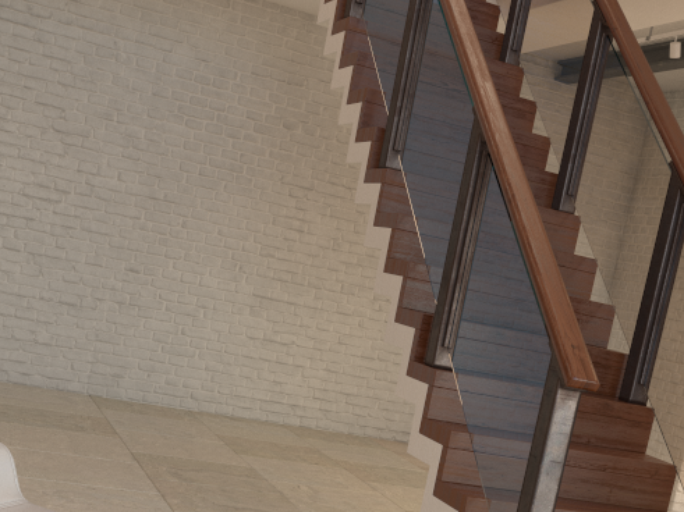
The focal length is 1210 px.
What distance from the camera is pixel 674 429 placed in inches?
183

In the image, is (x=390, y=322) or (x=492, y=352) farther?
(x=390, y=322)

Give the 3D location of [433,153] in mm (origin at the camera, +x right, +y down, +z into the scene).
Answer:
(383, -406, 5197)

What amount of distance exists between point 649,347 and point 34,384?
4996mm

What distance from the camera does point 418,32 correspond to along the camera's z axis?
563 cm

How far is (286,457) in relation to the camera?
762 centimetres

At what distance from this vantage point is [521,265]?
421cm

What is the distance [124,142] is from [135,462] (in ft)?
9.46

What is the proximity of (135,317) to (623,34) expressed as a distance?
4323mm

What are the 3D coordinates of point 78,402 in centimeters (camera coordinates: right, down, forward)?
(-175, 98, 824)

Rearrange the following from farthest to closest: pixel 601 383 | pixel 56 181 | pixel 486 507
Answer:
pixel 56 181, pixel 601 383, pixel 486 507

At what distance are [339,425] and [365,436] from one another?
0.77 feet

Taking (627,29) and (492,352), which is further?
(627,29)

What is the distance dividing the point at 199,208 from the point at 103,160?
2.30 ft

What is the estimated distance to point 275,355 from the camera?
9.07 metres

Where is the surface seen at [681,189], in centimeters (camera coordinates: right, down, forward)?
(136, -26, 494)

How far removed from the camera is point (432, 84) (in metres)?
5.37

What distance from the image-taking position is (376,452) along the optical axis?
28.1ft

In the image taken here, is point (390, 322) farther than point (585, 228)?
No

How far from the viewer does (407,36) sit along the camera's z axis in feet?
18.6

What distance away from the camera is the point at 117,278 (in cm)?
872

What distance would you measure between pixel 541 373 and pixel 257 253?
5.26 m

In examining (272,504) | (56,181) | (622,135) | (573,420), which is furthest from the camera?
(56,181)
